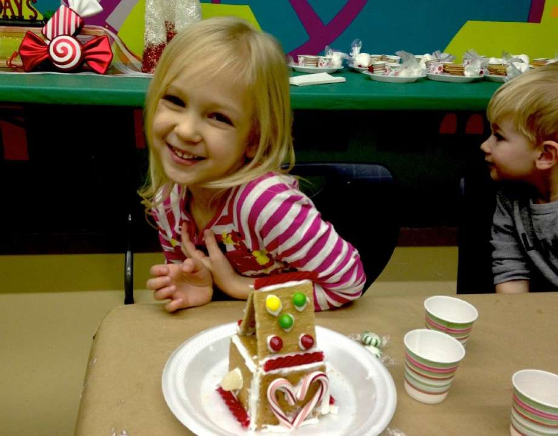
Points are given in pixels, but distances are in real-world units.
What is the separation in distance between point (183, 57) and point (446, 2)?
2278 millimetres

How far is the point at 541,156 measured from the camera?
1389 millimetres

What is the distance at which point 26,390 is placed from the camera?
72.2 inches

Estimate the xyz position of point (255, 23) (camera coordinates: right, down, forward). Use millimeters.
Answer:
(-120, -1000, 2730)

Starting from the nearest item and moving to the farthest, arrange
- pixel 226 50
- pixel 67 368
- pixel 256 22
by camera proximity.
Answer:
pixel 226 50
pixel 67 368
pixel 256 22

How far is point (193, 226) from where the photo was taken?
122 centimetres

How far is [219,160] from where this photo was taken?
3.49 feet

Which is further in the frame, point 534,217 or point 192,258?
point 534,217

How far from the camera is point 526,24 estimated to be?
2949 mm

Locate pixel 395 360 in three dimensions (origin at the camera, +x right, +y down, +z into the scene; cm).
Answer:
(18, 22, 84)

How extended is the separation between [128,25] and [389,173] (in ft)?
5.89

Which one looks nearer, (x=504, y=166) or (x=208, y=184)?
(x=208, y=184)

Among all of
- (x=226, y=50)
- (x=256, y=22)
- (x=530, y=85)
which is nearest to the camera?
(x=226, y=50)

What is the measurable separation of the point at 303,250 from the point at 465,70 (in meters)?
1.88

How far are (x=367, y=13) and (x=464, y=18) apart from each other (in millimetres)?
548

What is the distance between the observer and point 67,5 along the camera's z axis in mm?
2354

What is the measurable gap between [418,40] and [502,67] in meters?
0.49

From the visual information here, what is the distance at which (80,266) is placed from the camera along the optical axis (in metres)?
2.66

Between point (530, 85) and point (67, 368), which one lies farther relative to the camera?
point (67, 368)

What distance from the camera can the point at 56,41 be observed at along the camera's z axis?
2.12 m

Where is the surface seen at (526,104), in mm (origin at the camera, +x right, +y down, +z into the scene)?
(632, -290, 1354)

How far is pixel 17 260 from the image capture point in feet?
8.80

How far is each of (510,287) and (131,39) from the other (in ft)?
7.01
